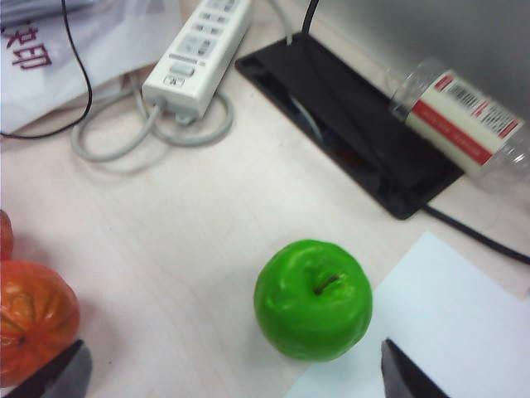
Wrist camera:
State which way the power strip must move sideways for it to be horizontally centred in the photo.
1. right
2. left
1. right
Determine whether a 20 centimeters forward translation of the gripper moves the fingertips beyond the point level with the power strip.
1. Yes
2. No
2. No
